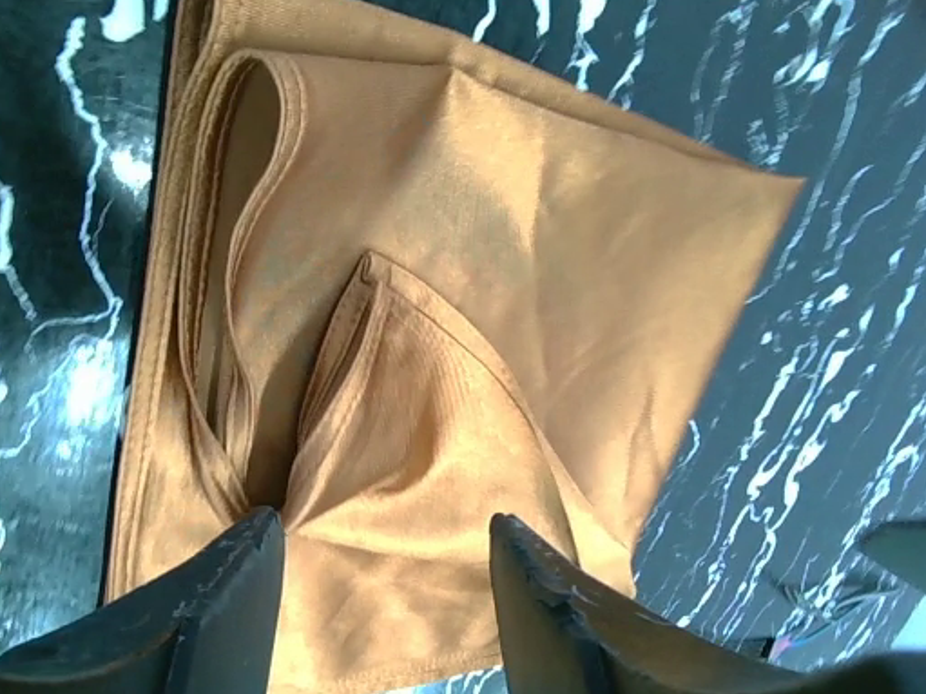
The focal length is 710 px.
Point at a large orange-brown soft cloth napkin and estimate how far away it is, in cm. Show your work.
Position in the image: (446, 281)
Opposite edges: (285, 591), (504, 56)
Span in pixels = √((504 − 285)² + (591 − 56)²) = 578 px
True span ≈ 18.6 cm
Depth = focal length × true span / span in pixels = 710 × 18.6 / 578 = 22.8 cm
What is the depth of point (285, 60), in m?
0.153
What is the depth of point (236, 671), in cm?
10.1
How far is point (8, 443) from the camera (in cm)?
18.1
